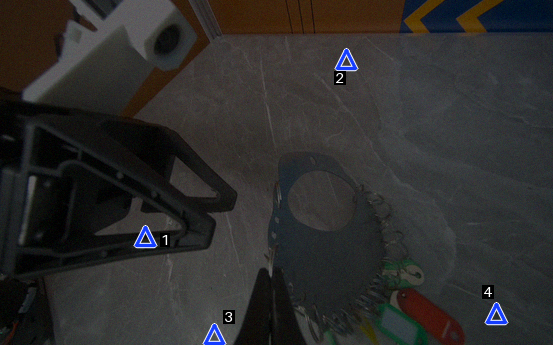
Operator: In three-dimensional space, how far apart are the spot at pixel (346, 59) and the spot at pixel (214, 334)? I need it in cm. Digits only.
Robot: 47.0
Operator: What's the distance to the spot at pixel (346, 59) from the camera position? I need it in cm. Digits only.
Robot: 39.2
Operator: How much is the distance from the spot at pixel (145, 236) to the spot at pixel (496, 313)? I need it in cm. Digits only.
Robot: 26.9
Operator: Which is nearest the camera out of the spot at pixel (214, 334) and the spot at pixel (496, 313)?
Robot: spot at pixel (496, 313)
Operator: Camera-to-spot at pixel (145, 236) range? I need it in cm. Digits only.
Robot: 9.4
